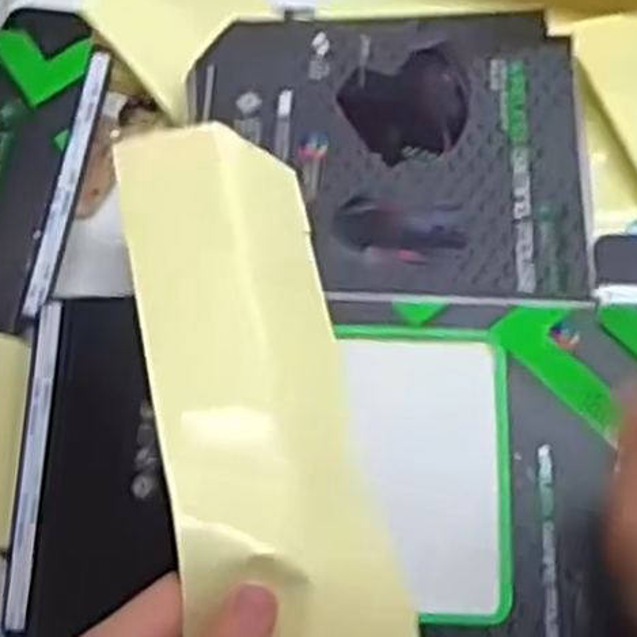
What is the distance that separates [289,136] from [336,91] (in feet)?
0.115

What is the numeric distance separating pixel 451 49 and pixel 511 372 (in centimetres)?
18.2

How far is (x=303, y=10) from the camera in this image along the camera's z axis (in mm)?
599

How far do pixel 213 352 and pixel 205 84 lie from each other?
16.9 cm

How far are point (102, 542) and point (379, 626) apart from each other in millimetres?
125

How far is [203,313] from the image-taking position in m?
0.444

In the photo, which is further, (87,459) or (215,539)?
(87,459)

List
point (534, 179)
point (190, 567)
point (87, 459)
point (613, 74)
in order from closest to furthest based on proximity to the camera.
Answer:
1. point (190, 567)
2. point (87, 459)
3. point (534, 179)
4. point (613, 74)

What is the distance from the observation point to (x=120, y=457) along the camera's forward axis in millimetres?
457

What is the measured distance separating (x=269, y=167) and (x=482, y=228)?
10.1cm

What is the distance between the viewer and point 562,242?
49.8 centimetres

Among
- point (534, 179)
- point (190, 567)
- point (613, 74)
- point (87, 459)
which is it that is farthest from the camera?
point (613, 74)

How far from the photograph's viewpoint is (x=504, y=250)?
0.496 meters

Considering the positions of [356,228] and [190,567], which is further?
[356,228]

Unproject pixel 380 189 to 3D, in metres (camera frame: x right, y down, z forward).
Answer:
(0.029, -0.060, 0.514)

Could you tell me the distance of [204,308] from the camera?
1.463 ft

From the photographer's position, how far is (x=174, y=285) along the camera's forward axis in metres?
0.446

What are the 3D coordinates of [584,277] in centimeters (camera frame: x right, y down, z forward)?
(11.8, -1.8, 48.8)

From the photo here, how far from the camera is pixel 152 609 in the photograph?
14.65 inches

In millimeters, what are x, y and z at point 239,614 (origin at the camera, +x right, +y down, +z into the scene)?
(-27, 103, 374)

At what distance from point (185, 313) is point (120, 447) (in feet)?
0.220

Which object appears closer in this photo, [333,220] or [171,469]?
[171,469]

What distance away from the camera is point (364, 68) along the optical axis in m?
0.548
